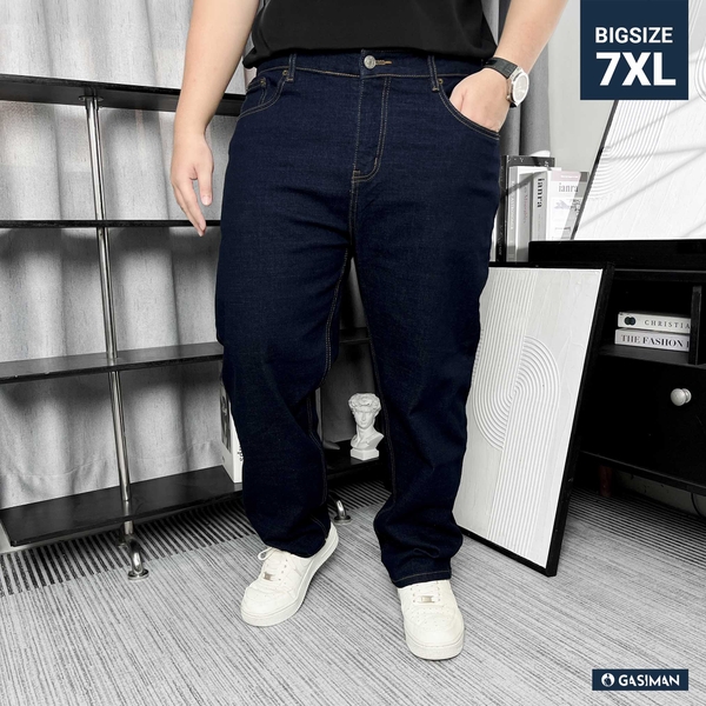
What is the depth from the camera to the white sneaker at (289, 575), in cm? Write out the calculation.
Edges: (332, 523), (268, 626)
True size parallel to the image plane ≈ 24.3 cm
Size in the image = sqrt((332 - 268)^2 + (626 - 523)^2) = 121 px
Focal length ≈ 710 px
Distance from the camera = focal length * true size / size in the image = 710 * 24.3 / 121 = 142.6 cm
